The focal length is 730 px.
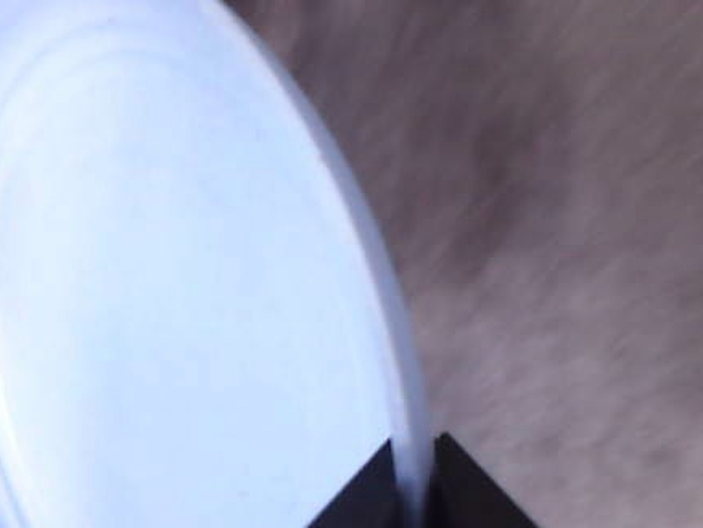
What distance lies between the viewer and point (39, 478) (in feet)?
0.734

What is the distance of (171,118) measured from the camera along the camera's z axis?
0.156 meters

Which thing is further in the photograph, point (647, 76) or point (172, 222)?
point (647, 76)

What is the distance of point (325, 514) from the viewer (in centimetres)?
9.3

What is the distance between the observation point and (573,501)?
21.6cm

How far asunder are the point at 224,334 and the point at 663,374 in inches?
4.93

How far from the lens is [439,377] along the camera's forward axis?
0.809ft

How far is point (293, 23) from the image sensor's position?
0.296 meters

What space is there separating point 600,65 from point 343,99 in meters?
0.100

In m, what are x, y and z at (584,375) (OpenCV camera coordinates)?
(0.071, 0.034, 0.216)

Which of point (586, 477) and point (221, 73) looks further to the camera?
point (586, 477)

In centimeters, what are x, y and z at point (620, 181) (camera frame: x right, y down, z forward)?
(8.0, -2.5, 21.2)

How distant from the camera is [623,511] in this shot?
0.679ft

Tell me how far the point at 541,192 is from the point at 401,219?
2.12 inches

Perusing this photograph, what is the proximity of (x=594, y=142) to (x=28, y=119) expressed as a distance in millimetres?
157

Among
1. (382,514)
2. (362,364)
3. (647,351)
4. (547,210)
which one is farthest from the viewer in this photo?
(547,210)

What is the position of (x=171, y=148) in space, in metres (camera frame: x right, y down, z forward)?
(-0.038, -0.024, 0.158)

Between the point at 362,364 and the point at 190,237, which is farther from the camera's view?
the point at 190,237

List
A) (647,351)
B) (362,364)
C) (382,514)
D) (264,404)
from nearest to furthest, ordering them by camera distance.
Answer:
(382,514) < (362,364) < (264,404) < (647,351)

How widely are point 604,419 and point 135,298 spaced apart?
5.36 inches

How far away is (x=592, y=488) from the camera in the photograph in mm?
213

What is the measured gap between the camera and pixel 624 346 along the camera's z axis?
20.8 cm

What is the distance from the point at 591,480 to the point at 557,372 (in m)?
0.033
